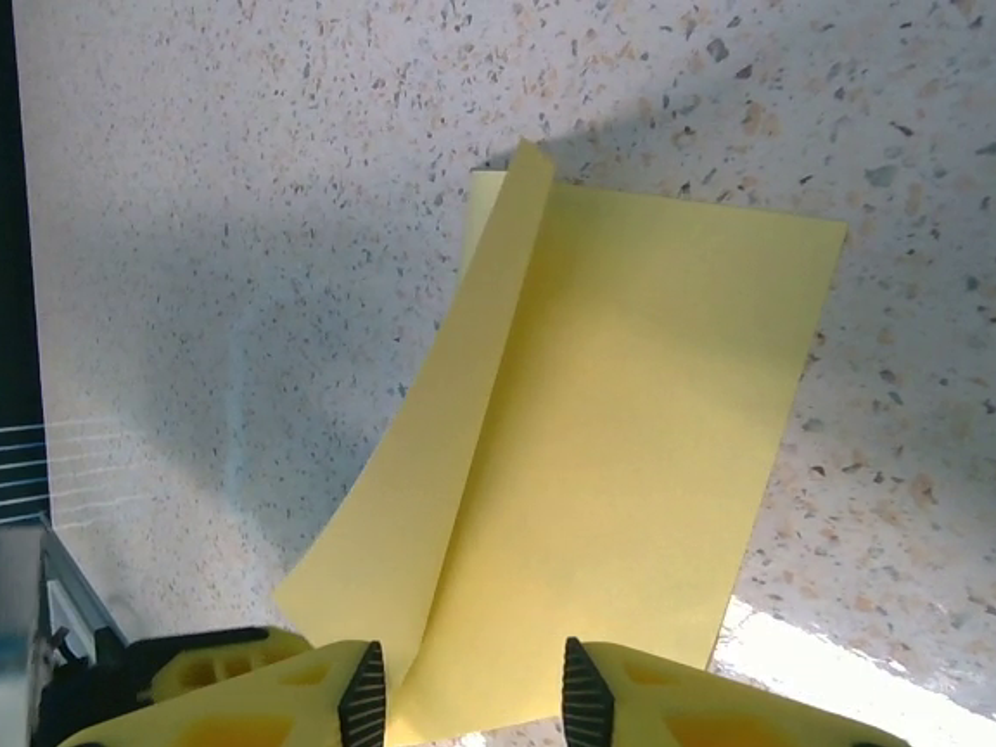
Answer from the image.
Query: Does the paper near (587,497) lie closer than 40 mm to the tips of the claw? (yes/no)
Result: no
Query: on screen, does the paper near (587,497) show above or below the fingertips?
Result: above
